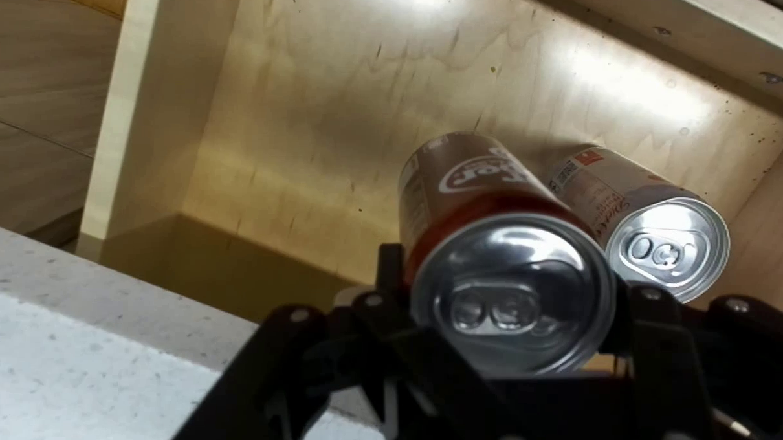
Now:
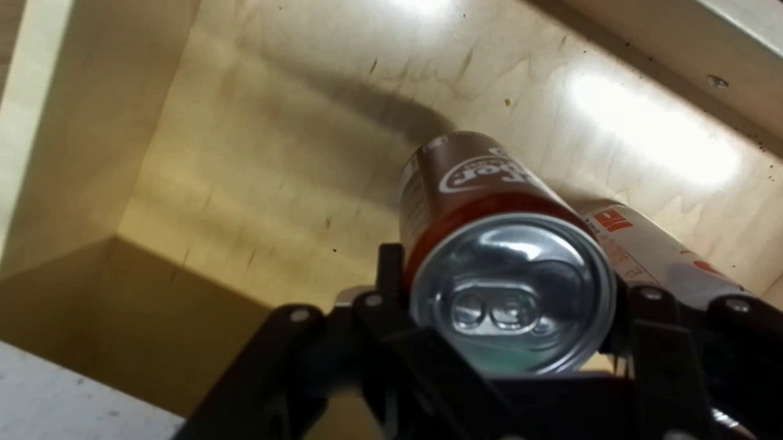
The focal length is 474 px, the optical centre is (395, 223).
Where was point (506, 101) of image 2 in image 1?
[491, 69]
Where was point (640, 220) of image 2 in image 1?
[617, 158]
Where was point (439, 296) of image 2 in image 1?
moved
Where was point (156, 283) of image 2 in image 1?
[215, 250]
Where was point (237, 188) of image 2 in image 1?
[275, 164]
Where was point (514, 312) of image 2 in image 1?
moved
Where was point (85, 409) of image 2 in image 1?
[188, 310]
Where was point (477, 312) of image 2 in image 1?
moved
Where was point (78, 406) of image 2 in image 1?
[183, 308]
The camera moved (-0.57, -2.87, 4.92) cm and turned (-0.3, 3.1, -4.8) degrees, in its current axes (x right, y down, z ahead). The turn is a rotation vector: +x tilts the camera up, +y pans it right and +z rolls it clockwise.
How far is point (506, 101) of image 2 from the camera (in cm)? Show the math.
In image 1: (491, 69)
Lens distortion: small
With the camera's turn undone = (491, 69) rotated by (0.3, -3.1, 4.8) degrees = (477, 75)
Shift in x = 477 - 506 = -29 px
Pixels from centre = 477 - 395 = 82 px
Depth = (focal length * move right - pixels from centre * move ahead) / shift = (474 * (-0.57) - 82 * 4.92) / (-29) = (-270.18 - 403.44) / (-29) = -673.62 / (-29) = 23.2 cm
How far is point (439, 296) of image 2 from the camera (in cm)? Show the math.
In image 1: it moved, so can't triangulate
Estimated depth ~ 12.3 cm
